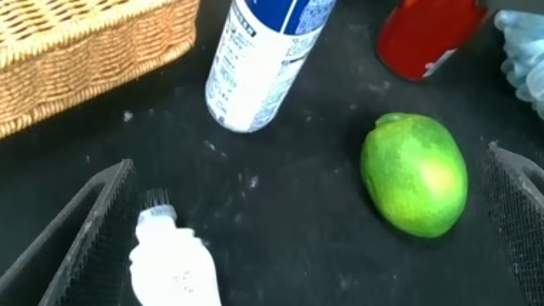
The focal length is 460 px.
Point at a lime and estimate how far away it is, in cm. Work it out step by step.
Location: (413, 163)
Endpoints: (414, 115), (414, 235)
Apparent size = 235 - 115 = 120 px
Actual size: about 7.6 cm
Depth = focal length * actual size / apparent size = 460 * 7.6 / 120 = 29.1 cm
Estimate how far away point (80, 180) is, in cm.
26.9
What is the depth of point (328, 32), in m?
0.373
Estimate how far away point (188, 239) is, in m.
0.247
